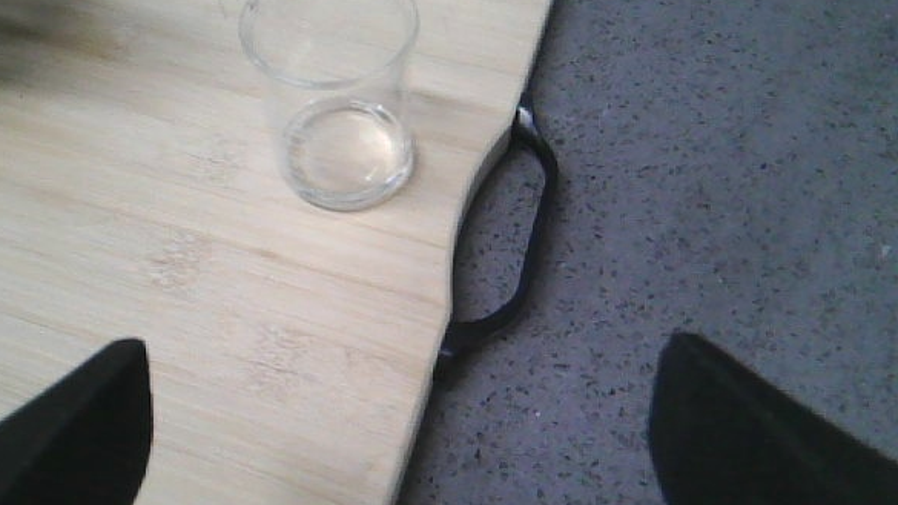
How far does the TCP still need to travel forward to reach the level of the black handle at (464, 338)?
about 9.1 centimeters

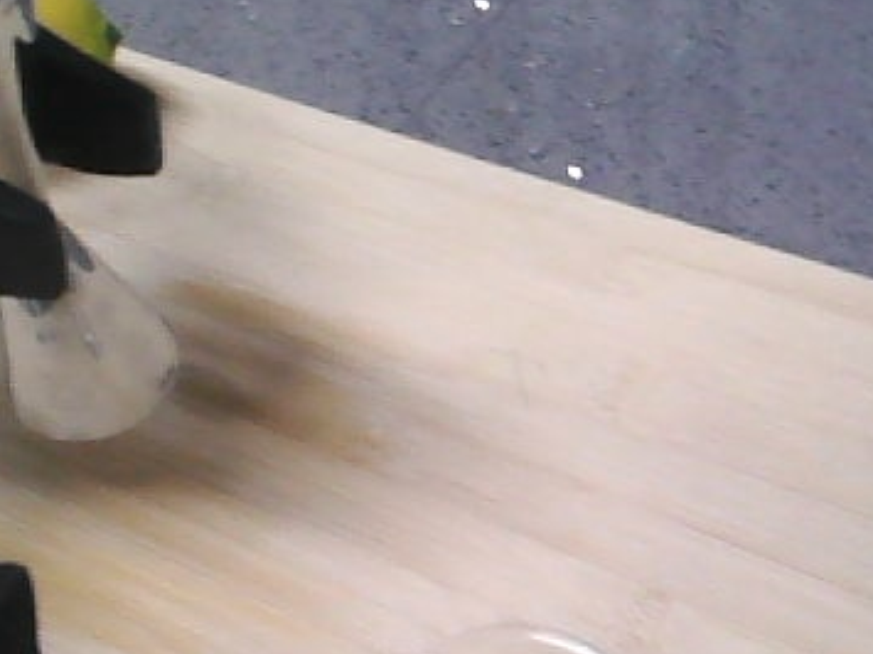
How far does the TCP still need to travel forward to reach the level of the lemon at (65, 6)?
about 27.0 centimeters

